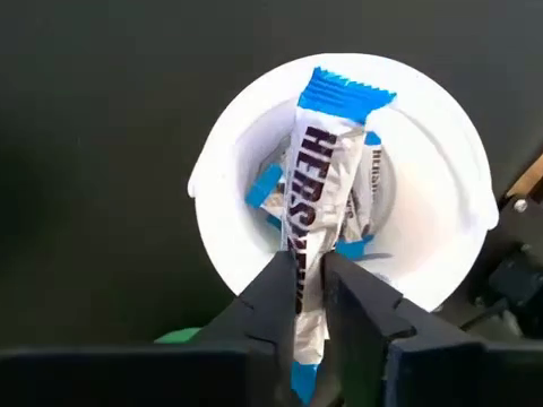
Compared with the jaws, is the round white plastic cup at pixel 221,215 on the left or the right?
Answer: Left.
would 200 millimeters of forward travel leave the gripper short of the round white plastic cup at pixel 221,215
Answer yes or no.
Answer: No.
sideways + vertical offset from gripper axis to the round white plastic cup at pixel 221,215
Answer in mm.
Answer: 43 millimeters to the left, 21 millimeters down.
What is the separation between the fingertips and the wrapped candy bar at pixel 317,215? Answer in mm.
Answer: About 21 millimeters.
